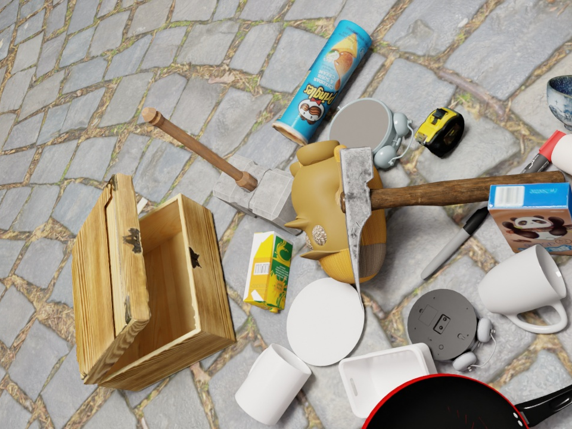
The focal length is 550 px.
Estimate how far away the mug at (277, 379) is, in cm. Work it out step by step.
Edges: (293, 352), (248, 415)
Real span across the view: about 11.5 cm
Apparent span = sqrt((293 - 248)^2 + (415 - 352)^2) = 77 px
Distance = focal length * real span / apparent span = 550 * 11.5 / 77 = 82.1 cm
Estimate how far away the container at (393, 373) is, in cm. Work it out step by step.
Edges: (345, 392), (434, 362)
Real span across the view: about 12.2 cm
Apparent span = sqrt((434 - 345)^2 + (392 - 362)^2) = 94 px
Distance = focal length * real span / apparent span = 550 * 12.2 / 94 = 71.4 cm
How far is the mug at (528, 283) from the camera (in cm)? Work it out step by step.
Edges: (477, 289), (566, 289)
Real span across the view: about 11.2 cm
Apparent span = 566 - 477 = 89 px
Distance = focal length * real span / apparent span = 550 * 11.2 / 89 = 69.2 cm
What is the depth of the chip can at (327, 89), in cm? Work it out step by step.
Edges: (360, 26), (287, 137)
Real span across the view: about 23.9 cm
Apparent span = sqrt((360 - 287)^2 + (137 - 26)^2) = 133 px
Distance = focal length * real span / apparent span = 550 * 23.9 / 133 = 98.8 cm
